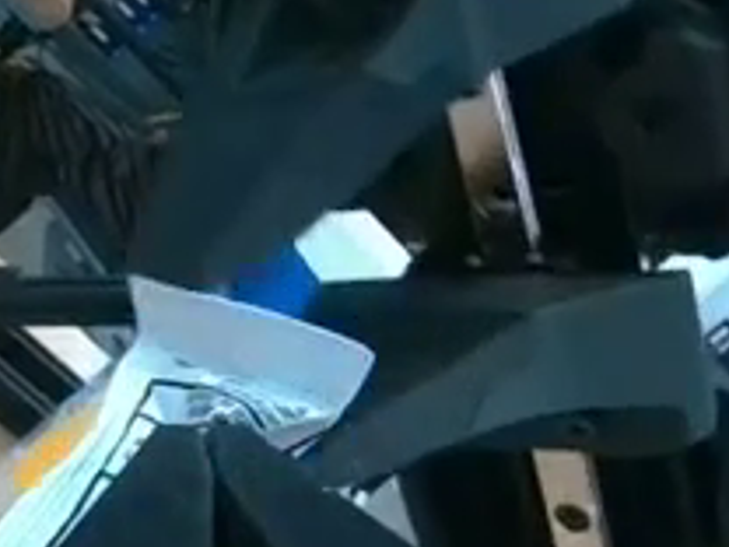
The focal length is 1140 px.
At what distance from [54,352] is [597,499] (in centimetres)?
48.8

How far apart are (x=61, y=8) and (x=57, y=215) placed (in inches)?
22.66

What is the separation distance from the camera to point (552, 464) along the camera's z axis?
0.186 meters

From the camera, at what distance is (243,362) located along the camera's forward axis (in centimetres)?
12.2

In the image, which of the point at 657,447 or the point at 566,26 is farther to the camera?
the point at 657,447

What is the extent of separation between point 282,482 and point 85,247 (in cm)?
217.1

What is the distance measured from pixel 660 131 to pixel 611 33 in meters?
0.015

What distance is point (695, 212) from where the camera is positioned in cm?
17.6

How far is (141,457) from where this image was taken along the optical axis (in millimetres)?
96

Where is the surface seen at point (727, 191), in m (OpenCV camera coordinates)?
(0.049, -0.011, 0.175)

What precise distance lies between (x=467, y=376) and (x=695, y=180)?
49 millimetres

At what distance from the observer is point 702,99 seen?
16.9 centimetres

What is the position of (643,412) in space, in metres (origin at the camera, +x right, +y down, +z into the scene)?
(0.037, 0.019, 0.170)

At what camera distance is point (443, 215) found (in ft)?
0.556

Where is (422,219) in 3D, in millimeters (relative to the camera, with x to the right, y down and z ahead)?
(7, -8, 169)

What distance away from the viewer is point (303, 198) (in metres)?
0.134

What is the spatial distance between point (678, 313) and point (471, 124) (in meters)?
0.040

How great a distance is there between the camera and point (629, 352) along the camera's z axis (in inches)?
6.53

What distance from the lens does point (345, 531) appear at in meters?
0.083
